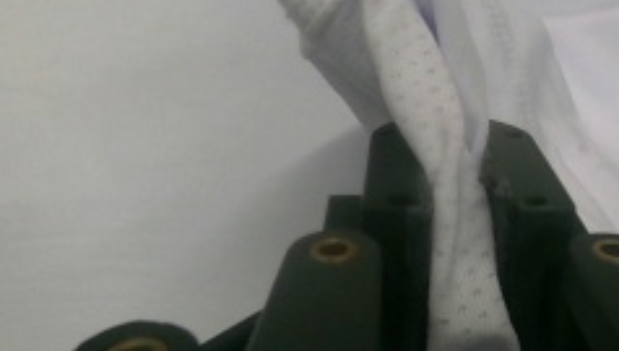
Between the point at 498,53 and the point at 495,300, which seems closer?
the point at 495,300

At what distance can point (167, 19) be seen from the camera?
17.4 centimetres

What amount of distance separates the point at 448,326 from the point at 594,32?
0.375ft

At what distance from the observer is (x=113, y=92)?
0.166 m

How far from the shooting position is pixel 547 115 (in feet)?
0.459

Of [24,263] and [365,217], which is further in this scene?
[24,263]

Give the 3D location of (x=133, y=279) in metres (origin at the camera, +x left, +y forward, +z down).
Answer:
(0.042, 0.143, 0.026)

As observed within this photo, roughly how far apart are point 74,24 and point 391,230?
0.438 ft

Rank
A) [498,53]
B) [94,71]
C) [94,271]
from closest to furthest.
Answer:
[498,53] < [94,271] < [94,71]

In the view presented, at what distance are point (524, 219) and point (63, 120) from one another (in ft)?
0.429

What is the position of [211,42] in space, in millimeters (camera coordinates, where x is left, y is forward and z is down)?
(26, 168, -37)

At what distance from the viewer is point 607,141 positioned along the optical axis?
0.451 ft

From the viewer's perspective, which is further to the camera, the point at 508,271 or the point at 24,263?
the point at 24,263

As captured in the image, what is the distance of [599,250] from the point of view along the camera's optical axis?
0.073m

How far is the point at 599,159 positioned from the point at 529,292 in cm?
7.2

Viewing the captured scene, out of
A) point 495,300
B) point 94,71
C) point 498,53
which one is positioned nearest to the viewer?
point 495,300

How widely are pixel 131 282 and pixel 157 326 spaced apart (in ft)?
0.258

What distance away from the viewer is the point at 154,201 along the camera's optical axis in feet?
0.497

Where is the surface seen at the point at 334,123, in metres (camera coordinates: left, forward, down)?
(-0.007, 0.153, -0.014)

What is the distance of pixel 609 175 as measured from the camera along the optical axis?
133mm

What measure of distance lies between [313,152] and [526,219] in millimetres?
80

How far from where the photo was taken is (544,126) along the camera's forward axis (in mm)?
137

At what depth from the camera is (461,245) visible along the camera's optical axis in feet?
0.278
